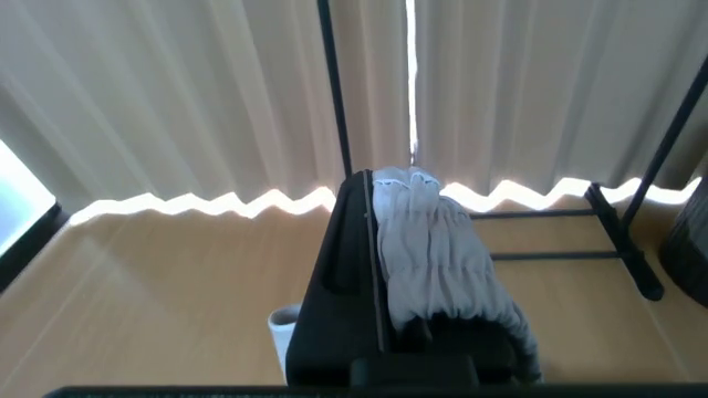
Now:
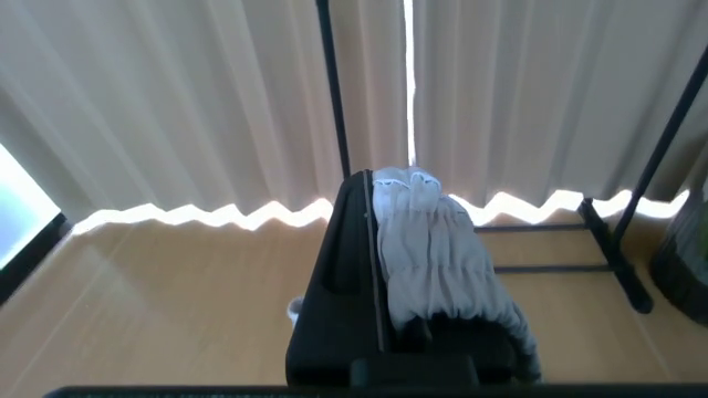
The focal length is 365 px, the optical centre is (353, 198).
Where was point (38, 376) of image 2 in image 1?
[34, 366]
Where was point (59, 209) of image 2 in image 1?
[55, 200]
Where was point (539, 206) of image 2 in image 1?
[545, 194]
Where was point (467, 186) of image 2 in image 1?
[470, 174]
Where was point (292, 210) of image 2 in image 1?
[292, 198]
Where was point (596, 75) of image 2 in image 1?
[607, 54]
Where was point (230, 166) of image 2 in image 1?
[228, 153]
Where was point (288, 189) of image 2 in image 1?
[287, 178]
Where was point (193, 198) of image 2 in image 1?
[192, 187]
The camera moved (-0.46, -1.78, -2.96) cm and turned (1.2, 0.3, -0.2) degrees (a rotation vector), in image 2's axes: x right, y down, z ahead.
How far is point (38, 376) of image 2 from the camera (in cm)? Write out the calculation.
Same point in image 1: (34, 366)
Lens distortion: small
Without the rotation = (34, 366) rotated by (-1.2, -0.3, 0.2) degrees = (27, 375)
Disparity in x = 27 − 38 = -11 px
Pixels from centre = 27 − 353 = -326 px
Depth = (focal length × move right − pixels from centre × move ahead) ÷ disparity = (365 × (-0.46) − (-326) × (-2.96)) ÷ (-11) = (-167.9 − 964.96) ÷ (-11) = -1132.86 ÷ (-11) = 103.0 cm
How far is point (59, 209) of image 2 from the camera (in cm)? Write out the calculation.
Same point in image 1: (55, 200)
Lens distortion: small
Without the rotation = (55, 200) rotated by (-1.2, -0.3, 0.2) degrees = (52, 207)
Disparity in x = 52 − 59 = -7 px, too small to triangulate
Estimated depth ≈ 144.3 cm
